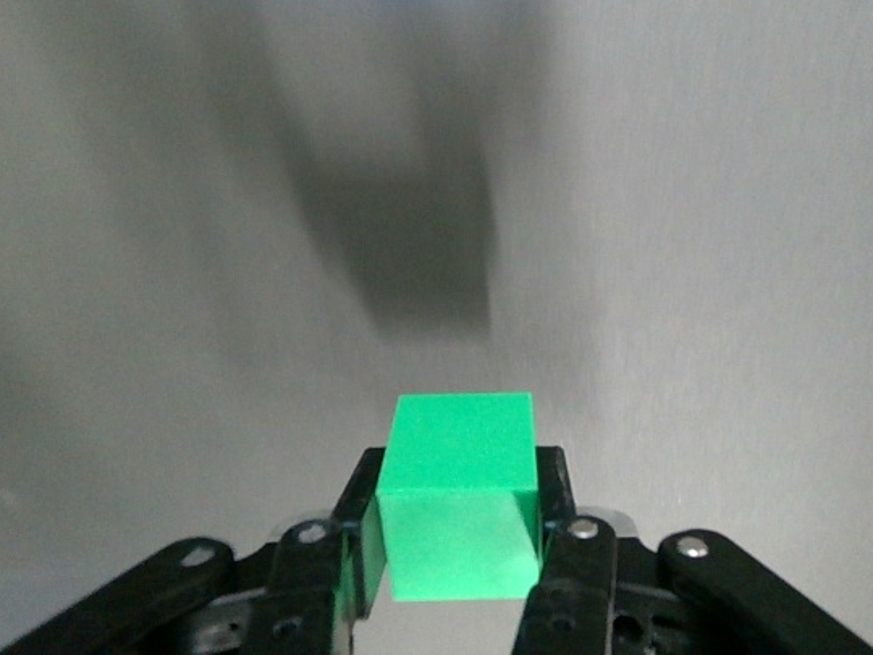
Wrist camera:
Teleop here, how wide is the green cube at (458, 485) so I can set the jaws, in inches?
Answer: 1.3 inches
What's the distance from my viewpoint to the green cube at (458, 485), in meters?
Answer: 0.130 meters
